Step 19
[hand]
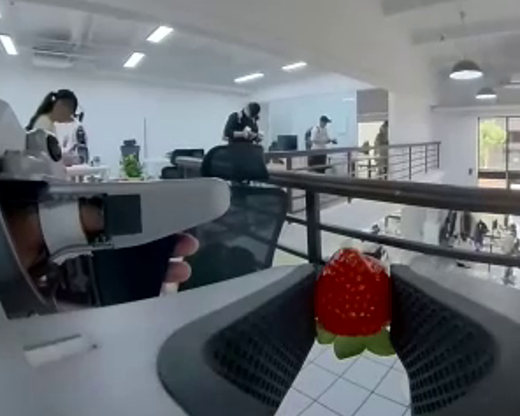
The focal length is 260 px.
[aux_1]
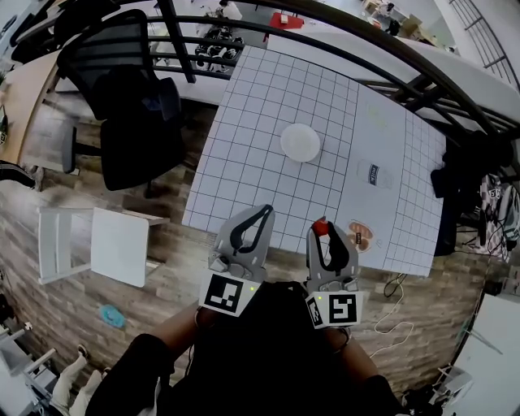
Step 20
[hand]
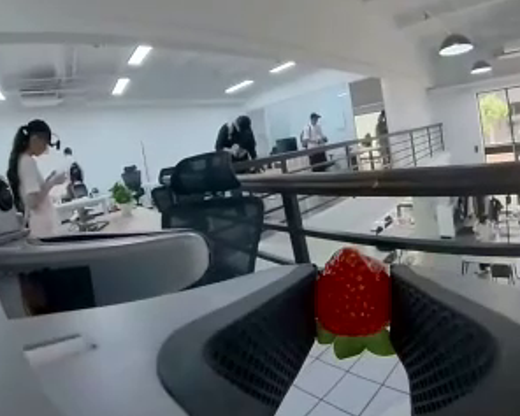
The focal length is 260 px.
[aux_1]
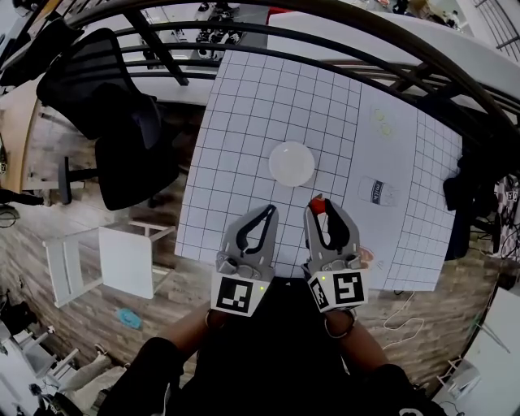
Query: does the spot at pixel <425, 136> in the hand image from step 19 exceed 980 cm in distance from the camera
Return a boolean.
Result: false
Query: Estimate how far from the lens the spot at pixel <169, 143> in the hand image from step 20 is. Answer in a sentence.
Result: The spot at pixel <169, 143> in the hand image from step 20 sits 698 cm from the camera.
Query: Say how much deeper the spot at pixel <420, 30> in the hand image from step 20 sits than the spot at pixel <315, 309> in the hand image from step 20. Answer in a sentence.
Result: Relative to the spot at pixel <315, 309> in the hand image from step 20, the spot at pixel <420, 30> in the hand image from step 20 is further back by 403 cm.
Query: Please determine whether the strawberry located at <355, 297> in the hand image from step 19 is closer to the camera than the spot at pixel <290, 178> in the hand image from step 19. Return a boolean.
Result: true
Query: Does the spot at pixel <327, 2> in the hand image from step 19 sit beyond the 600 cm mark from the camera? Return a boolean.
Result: false
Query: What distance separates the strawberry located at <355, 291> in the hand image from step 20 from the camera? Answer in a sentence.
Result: In camera coordinates, the strawberry located at <355, 291> in the hand image from step 20 has a depth of 10 cm.
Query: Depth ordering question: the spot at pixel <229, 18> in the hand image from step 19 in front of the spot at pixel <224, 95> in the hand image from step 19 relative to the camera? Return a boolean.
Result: true
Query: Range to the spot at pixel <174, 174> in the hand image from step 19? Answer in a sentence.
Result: Looking through the camera, the spot at pixel <174, 174> in the hand image from step 19 is about 246 cm away.
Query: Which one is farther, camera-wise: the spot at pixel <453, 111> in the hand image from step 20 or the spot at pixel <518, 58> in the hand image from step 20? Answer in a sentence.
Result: Between the spot at pixel <453, 111> in the hand image from step 20 and the spot at pixel <518, 58> in the hand image from step 20, the more distant from the lens is the spot at pixel <453, 111> in the hand image from step 20.
